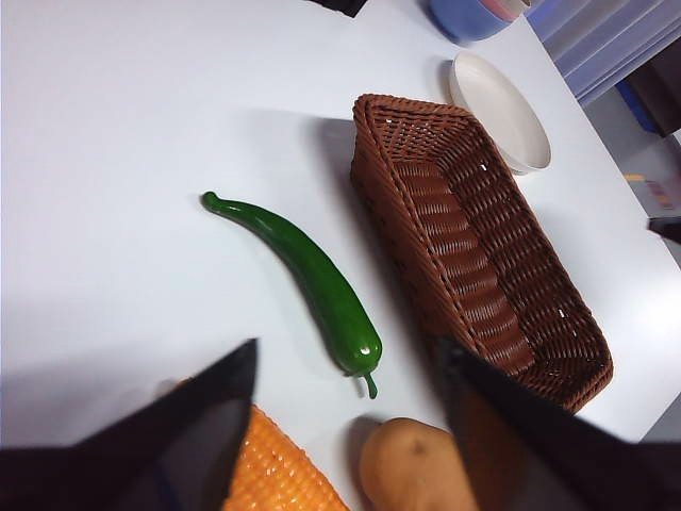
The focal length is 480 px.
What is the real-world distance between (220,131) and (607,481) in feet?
1.193

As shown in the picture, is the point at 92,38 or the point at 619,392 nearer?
the point at 92,38

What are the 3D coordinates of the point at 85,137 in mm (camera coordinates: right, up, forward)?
(-166, 75, 307)

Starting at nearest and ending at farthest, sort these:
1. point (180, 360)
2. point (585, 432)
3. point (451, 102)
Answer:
point (585, 432) → point (180, 360) → point (451, 102)

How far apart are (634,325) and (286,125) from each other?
558mm

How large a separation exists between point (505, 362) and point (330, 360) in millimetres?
183

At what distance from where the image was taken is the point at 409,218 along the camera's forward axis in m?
0.355

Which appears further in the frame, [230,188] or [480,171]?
[480,171]

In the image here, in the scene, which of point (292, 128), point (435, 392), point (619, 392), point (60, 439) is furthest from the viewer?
point (619, 392)

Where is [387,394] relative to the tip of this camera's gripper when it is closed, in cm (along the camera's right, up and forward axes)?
(2.8, -7.2, 23.1)

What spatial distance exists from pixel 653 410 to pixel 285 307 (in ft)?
1.694

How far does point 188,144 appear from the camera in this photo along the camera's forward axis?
35.3cm

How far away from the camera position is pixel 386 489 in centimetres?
27.5

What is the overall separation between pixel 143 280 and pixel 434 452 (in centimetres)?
19.8

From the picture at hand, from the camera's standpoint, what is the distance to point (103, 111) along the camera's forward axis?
0.324 metres

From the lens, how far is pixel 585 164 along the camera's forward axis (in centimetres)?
86.8

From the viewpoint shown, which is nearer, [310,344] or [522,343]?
[310,344]

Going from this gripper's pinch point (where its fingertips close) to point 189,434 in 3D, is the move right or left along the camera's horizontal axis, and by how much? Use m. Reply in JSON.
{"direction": "left", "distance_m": 0.030}

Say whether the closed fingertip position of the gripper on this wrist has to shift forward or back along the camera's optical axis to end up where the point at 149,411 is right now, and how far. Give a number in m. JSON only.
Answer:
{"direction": "back", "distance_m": 0.033}

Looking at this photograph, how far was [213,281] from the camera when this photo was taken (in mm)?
313

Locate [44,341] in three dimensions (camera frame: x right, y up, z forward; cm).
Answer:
(-15.1, -4.2, 24.2)

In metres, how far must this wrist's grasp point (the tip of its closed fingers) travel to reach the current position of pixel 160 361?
0.184

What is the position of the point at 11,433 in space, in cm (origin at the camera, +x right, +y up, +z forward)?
(-15.2, -8.0, 21.7)

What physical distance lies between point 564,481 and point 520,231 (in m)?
0.422

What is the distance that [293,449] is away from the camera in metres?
0.247

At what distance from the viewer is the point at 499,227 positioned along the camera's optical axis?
480mm

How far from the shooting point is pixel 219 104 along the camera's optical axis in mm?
389
